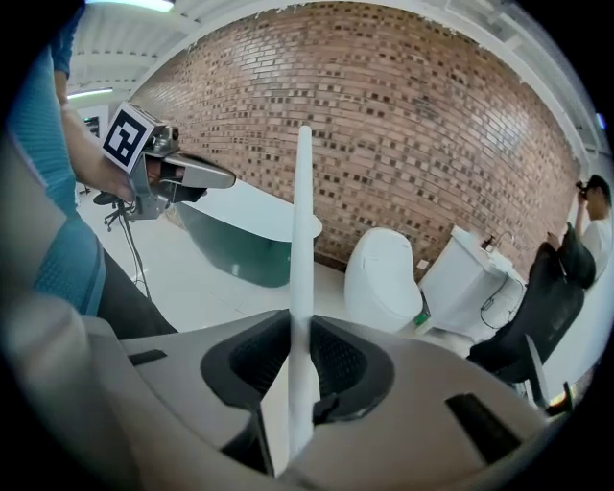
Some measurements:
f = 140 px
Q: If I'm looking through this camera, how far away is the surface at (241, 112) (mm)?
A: The depth of the surface at (241, 112) is 1045 millimetres.
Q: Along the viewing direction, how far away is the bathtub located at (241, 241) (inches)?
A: From the viewpoint of this photo, the bathtub located at (241, 241) is 32.7 inches away.
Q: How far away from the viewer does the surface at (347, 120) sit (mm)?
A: The surface at (347, 120) has a depth from the camera of 856 millimetres.
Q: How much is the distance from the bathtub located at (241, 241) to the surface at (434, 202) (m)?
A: Going straight from the bathtub located at (241, 241) to the surface at (434, 202) covers 1.431 metres.
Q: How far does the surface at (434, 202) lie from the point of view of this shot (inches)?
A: From where the picture was taken, the surface at (434, 202) is about 35.3 inches away.
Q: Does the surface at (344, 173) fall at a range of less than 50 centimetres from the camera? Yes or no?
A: No.
